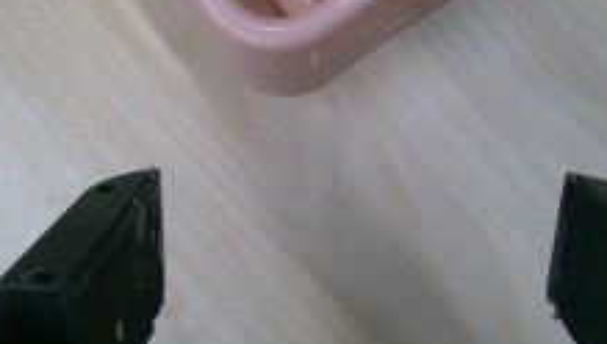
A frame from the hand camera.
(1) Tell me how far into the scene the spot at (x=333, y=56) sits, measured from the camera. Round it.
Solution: The camera is 15 cm from the spot at (x=333, y=56).
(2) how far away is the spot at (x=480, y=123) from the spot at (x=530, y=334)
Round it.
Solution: They're about 6 cm apart.
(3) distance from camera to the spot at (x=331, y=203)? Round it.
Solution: Looks like 17 cm.
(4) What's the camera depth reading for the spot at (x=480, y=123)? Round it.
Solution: It's about 17 cm away.
